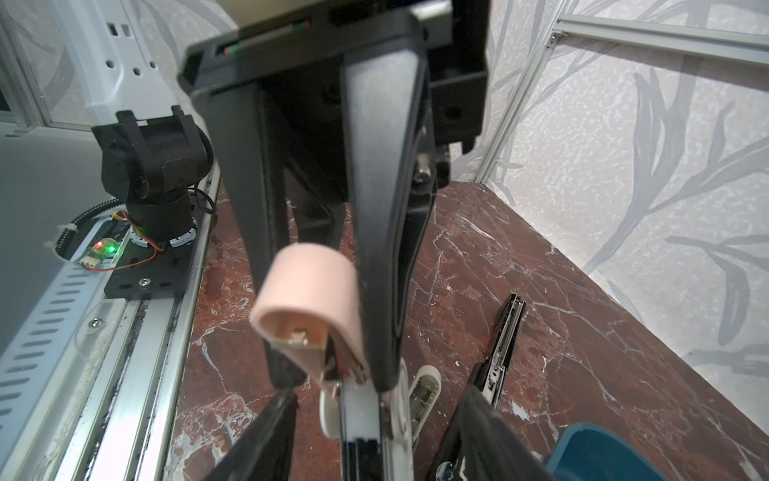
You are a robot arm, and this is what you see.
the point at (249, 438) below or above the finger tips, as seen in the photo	below
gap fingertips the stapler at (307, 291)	0.058 m
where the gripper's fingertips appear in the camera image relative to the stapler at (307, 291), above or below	below
